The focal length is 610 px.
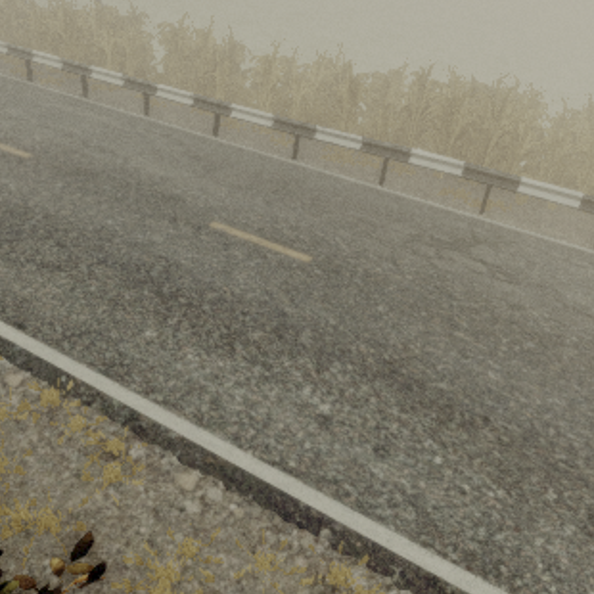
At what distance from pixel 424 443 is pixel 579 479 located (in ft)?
4.85

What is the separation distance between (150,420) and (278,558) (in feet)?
6.12

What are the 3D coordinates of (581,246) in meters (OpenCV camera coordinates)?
(4.97, -0.93, 11.14)

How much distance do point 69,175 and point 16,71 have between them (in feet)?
26.0

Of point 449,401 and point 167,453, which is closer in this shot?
point 167,453

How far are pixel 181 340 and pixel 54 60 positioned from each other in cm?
1075

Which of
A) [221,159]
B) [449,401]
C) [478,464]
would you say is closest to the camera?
[478,464]

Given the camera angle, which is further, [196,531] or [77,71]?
[77,71]

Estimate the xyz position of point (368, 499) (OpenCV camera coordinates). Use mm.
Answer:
(631, 1822, 5753)

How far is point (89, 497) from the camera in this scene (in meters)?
5.53

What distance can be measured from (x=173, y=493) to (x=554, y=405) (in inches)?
167

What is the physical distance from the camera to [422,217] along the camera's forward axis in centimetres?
1092

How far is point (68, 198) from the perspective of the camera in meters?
9.73

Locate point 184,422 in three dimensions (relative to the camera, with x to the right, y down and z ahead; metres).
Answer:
(-1.16, 1.25, 6.22)

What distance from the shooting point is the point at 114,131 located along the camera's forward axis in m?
12.7

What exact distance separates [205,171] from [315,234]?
9.68 feet

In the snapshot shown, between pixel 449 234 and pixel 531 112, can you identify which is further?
pixel 531 112

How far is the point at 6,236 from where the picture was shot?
8.59 m

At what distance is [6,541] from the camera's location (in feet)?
16.6

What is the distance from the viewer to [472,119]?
40.9 ft

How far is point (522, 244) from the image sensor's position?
10.5m

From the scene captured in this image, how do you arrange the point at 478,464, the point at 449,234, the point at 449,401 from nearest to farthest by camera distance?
the point at 478,464 → the point at 449,401 → the point at 449,234
